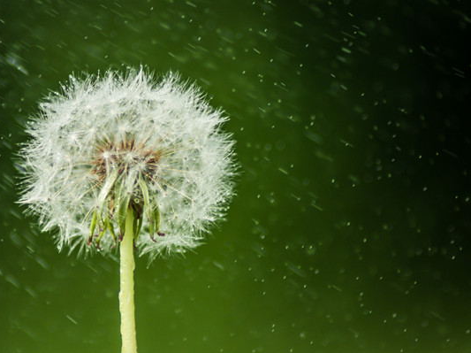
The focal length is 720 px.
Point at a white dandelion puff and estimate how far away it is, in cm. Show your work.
Pixel: (128, 164)
Edges: (22, 162), (232, 165)
Span in the image = sqrt((232 - 22)^2 + (165 - 162)^2) = 210 px
Physical span ≈ 4.4 cm
Depth = focal length * physical span / span in the image = 720 * 4.4 / 210 = 15.1 cm
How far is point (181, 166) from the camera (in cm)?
15.0
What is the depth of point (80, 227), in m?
0.15
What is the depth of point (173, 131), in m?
0.15
